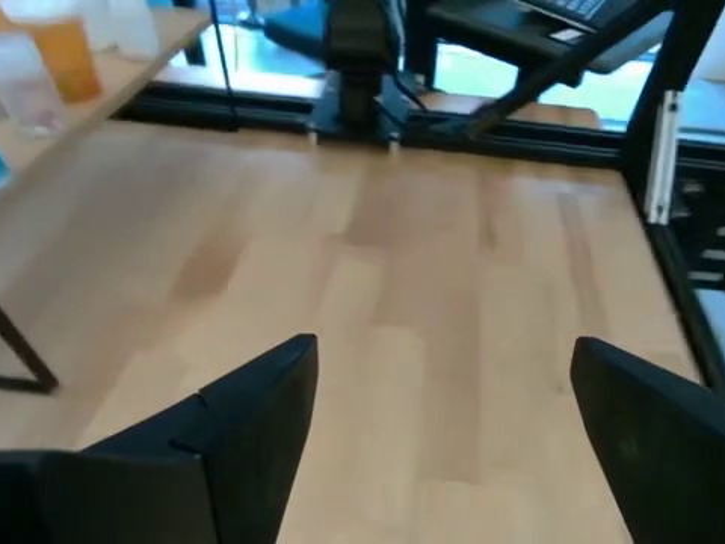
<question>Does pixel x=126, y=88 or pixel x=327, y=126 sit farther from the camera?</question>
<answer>As for pixel x=126, y=88 and pixel x=327, y=126, the farther away is pixel x=327, y=126.</answer>
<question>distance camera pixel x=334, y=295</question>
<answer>In this image, the depth of pixel x=334, y=295 is roughly 45.8 centimetres.</answer>
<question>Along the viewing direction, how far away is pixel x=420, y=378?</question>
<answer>Pixel x=420, y=378 has a depth from the camera of 39.2 centimetres.</answer>
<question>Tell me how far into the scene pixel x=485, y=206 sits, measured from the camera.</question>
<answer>Measured from the camera, pixel x=485, y=206 is 55.9 centimetres away.</answer>
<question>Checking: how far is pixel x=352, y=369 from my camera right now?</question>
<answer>Relative to the camera, pixel x=352, y=369 sits at a depth of 39.9 centimetres.</answer>
